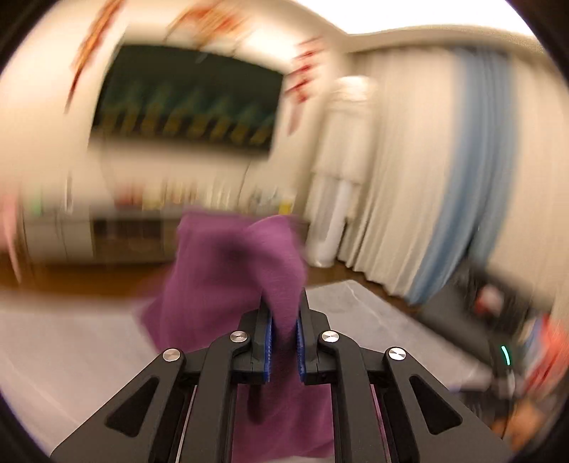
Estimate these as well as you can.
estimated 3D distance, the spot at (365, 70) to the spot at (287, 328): 255.9 cm.
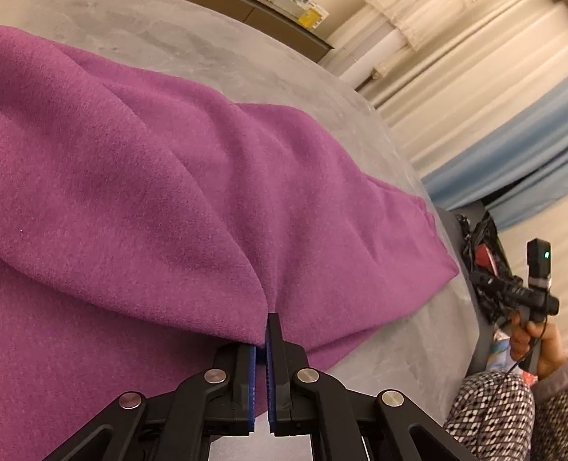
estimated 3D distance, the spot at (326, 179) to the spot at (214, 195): 9.1 cm.
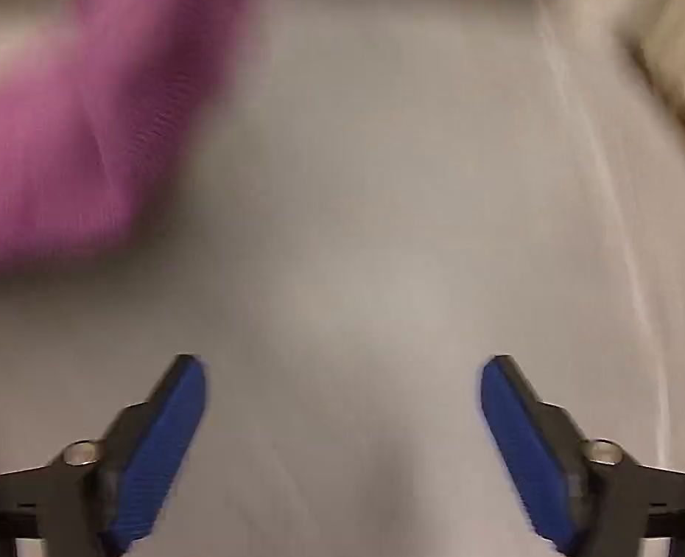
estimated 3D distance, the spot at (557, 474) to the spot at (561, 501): 0.5 cm.
